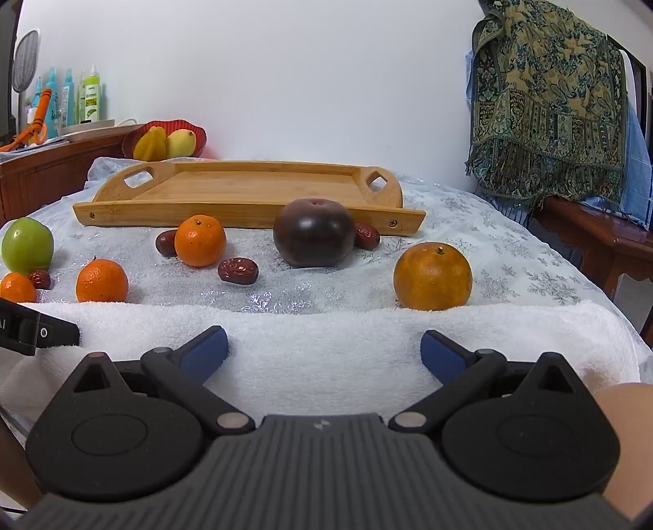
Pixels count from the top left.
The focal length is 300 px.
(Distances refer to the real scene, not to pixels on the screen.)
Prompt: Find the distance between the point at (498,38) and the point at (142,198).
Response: 88.8 centimetres

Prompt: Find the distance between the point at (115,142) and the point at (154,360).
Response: 75.5 centimetres

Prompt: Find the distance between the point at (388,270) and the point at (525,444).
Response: 19.7 centimetres

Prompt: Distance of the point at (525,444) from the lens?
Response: 4.1 centimetres

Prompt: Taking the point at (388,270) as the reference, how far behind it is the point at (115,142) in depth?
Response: 34.3 centimetres

